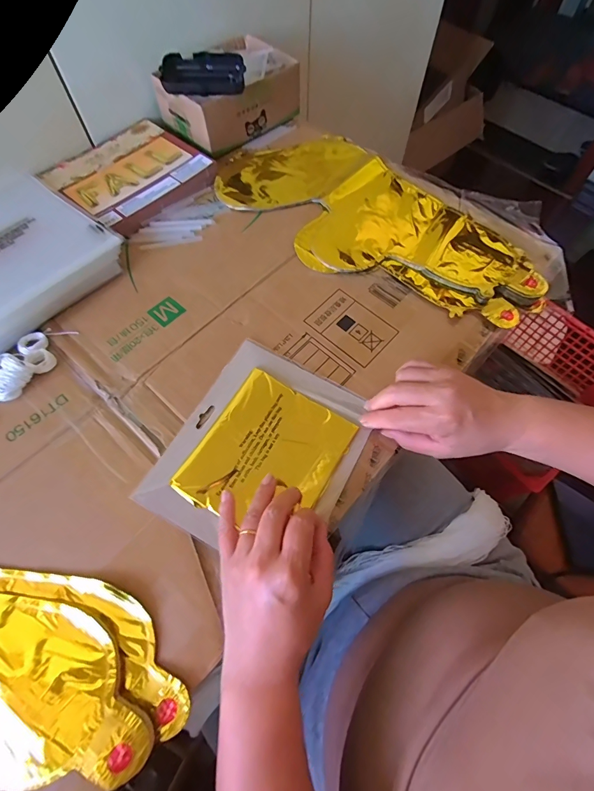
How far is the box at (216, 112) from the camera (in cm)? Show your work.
Endpoints: (161, 119), (299, 67)
True size ~ 22.3 cm
Size in pixels = sqrt((299 - 161)**2 + (119 - 67)**2) = 147 px
Focal length ~ 370 px
Distance = focal length * true size / size in pixels = 370 * 22.3 / 147 = 56.1 cm
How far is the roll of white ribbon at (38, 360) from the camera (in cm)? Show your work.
Endpoints: (23, 361), (57, 361)
True size ~ 3.6 cm
Size in pixels = 57 - 23 = 34 px
Distance = focal length * true size / size in pixels = 370 * 3.6 / 34 = 39.2 cm
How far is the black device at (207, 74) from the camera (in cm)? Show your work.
Endpoints: (159, 73), (244, 73)
True size ~ 11.5 cm
Size in pixels = 244 - 159 = 85 px
Distance = focal length * true size / size in pixels = 370 * 11.5 / 85 = 50.1 cm
